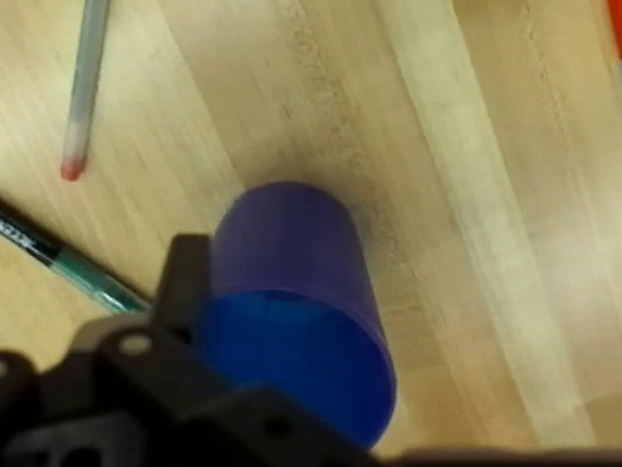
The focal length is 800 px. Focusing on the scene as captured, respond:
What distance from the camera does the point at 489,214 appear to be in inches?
13.45

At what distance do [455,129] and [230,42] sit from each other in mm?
97

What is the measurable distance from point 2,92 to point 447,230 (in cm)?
19.7

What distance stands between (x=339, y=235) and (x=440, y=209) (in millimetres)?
57

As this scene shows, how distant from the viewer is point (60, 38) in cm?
31.2

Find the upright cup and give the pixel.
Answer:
[302,303]

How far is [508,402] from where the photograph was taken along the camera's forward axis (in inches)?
15.40

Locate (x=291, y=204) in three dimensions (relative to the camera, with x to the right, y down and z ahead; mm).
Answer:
(-8, -12, 315)

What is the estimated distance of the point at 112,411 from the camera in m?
0.11

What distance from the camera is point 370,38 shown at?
0.31 metres

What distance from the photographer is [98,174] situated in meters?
0.34

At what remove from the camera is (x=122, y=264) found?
1.193ft

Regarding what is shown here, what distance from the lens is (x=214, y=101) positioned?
1.059ft

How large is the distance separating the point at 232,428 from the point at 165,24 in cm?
24.6

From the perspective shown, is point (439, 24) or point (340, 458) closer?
point (340, 458)

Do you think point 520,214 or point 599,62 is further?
point 520,214

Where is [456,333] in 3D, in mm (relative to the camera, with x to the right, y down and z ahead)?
(67, 46, 373)
